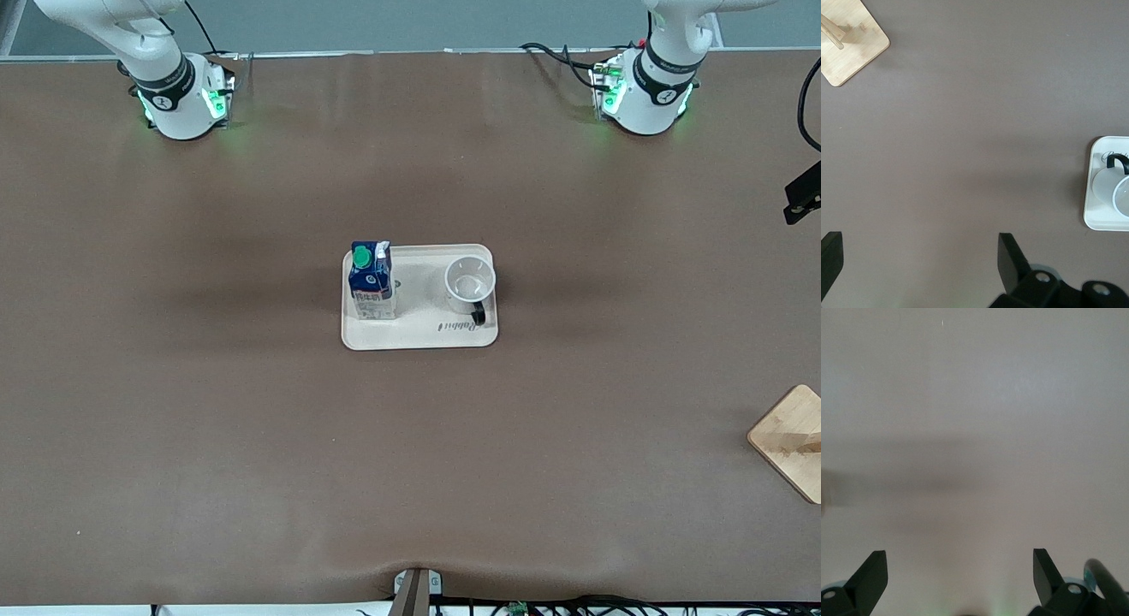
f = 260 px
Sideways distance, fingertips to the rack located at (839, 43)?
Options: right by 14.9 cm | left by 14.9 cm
left by 14.9 cm
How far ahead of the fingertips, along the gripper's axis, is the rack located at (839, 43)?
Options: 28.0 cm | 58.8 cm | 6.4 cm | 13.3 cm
28.0 cm
